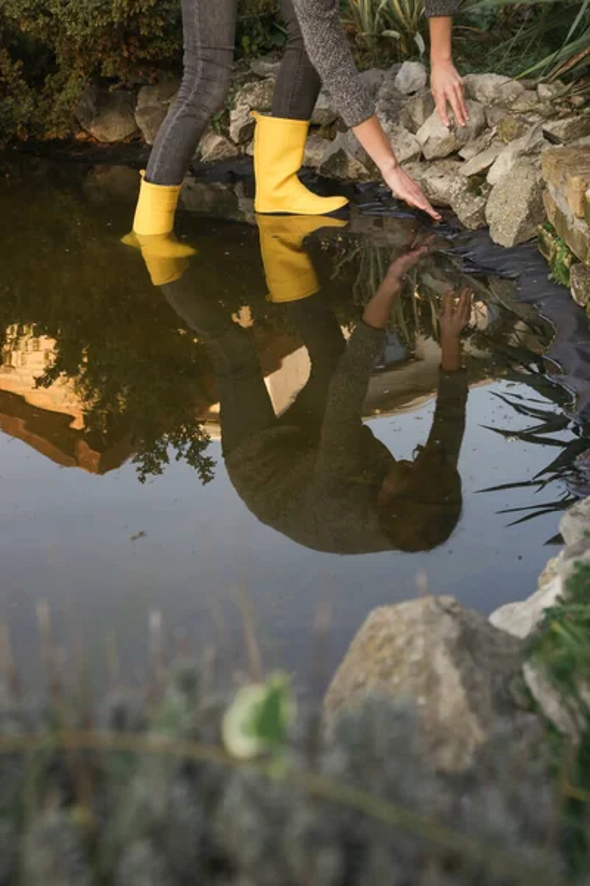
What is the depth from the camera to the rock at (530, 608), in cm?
176.7
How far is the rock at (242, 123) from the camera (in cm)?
618.8
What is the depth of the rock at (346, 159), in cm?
562.9
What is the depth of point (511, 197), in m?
4.344
